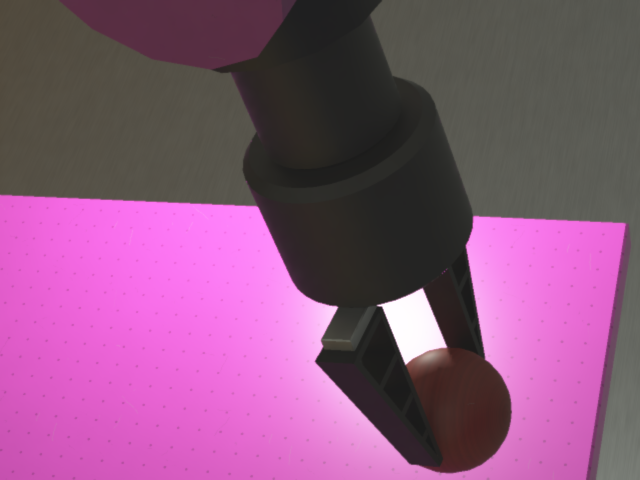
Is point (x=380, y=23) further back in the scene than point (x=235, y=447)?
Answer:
yes
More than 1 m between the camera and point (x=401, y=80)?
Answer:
no
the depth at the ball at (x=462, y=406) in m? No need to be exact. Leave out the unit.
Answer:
0.7
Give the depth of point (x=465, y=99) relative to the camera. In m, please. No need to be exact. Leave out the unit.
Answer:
2.2
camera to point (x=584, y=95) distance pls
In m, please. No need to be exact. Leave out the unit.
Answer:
2.1
